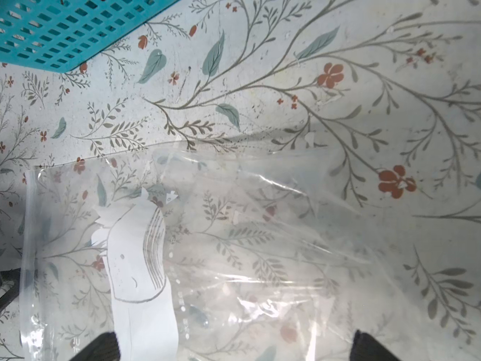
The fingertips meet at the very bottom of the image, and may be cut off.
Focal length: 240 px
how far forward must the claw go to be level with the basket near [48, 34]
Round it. About 17 centimeters
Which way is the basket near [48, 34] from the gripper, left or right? Left
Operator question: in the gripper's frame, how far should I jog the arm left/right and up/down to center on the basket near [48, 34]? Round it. Left 15 centimeters and up 12 centimeters
